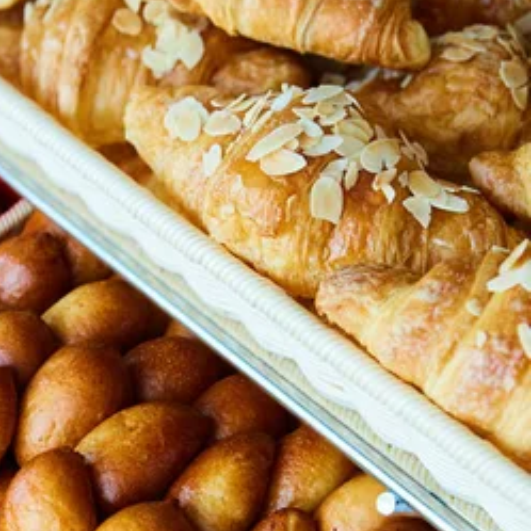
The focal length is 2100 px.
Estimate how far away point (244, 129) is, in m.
0.766
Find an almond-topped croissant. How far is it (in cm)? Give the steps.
Position in the image: (306, 184)
Edge pixels: (126, 124), (510, 239)
Size in pixels = √((510 − 126)² + (239 − 124)²) = 401 px
True size ≈ 14.2 cm
Depth = focal length × true size ÷ size in pixels = 2100 × 14.2 ÷ 401 = 74.4 cm
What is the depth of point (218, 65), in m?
0.839
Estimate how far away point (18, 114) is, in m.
0.806
